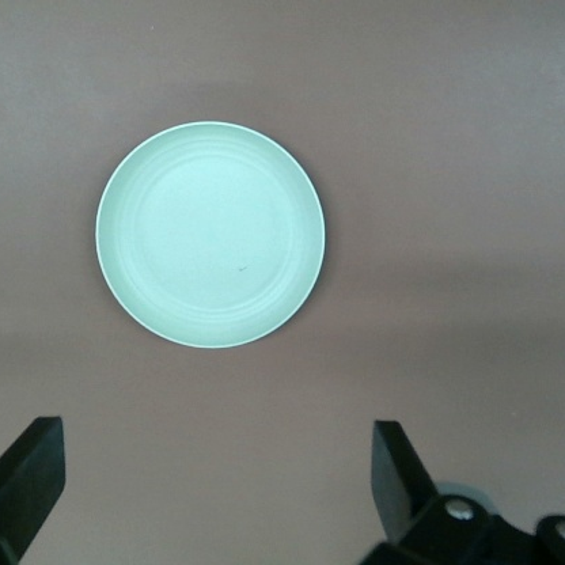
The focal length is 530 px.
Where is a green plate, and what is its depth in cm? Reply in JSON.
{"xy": [213, 238], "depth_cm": 53.8}
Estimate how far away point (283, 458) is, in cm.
57.0
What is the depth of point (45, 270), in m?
0.548
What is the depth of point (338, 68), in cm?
52.0
